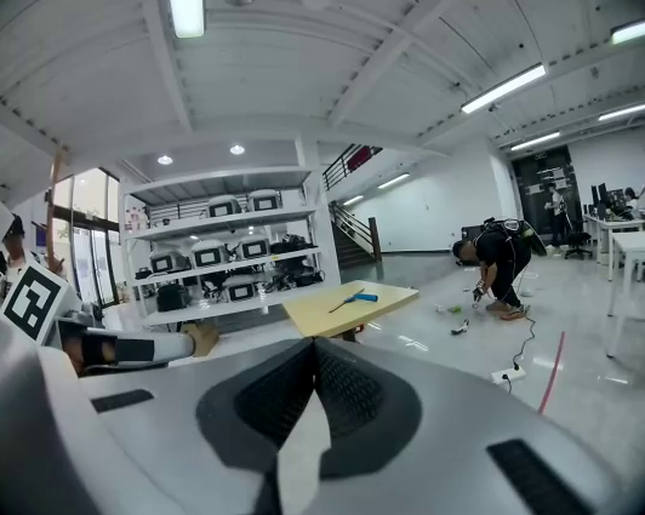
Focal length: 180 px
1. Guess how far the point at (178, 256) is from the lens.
1.50m
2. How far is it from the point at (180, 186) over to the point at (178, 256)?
0.69m
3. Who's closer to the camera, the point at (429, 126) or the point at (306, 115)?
the point at (306, 115)
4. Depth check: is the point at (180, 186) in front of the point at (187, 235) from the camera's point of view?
yes
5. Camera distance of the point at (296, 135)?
2.21m
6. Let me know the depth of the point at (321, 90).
1.75m
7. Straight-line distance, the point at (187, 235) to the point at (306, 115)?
2.27m
